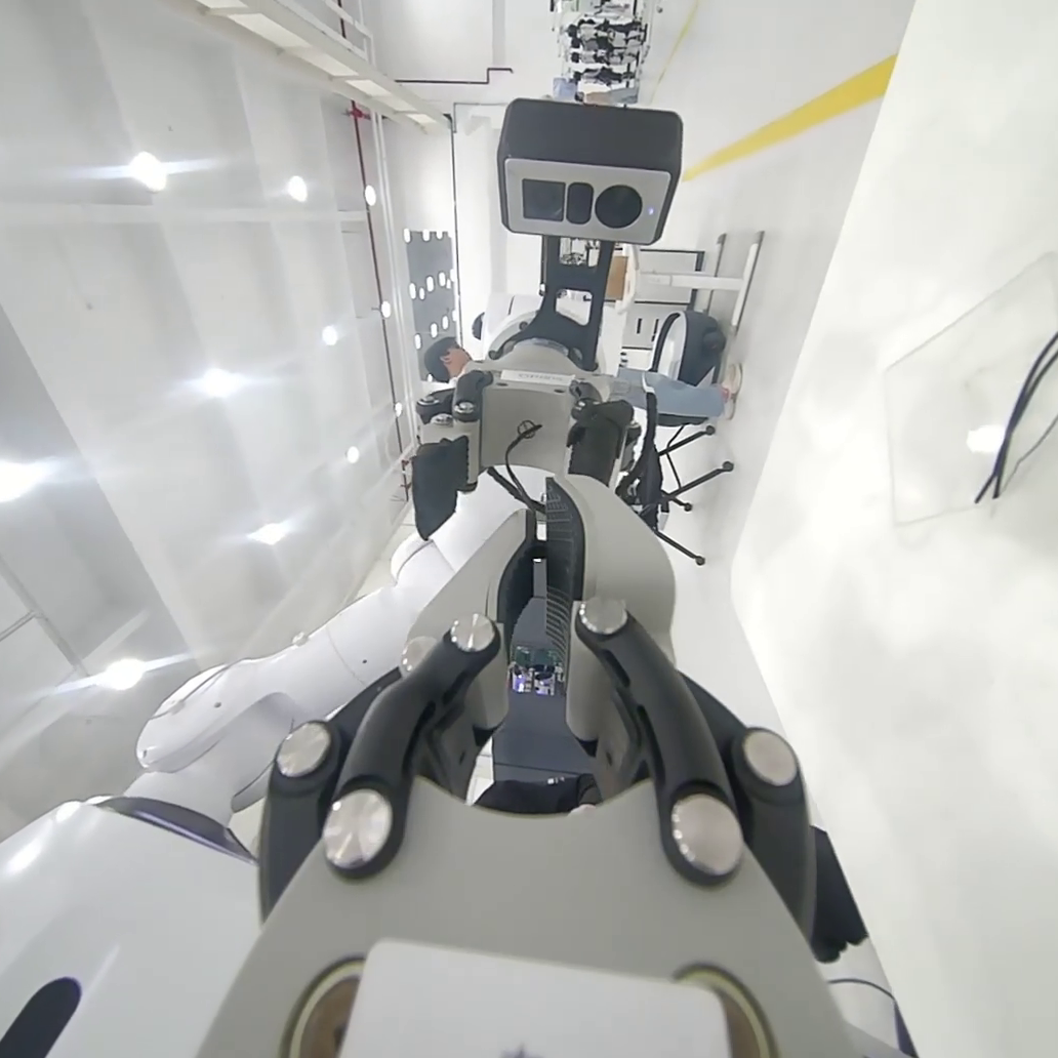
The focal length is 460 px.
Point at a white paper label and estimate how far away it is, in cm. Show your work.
Location: (436, 1013)
Edges: (353, 1011), (722, 1011)
Size in pixels = 722 - 353 = 369 px
Real size ≈ 3.7 cm
Distance = focal length · real size / size in pixels = 460 · 3.7 / 369 = 4.6 cm
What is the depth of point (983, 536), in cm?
23.0
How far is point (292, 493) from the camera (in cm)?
490.1
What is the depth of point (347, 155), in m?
5.479
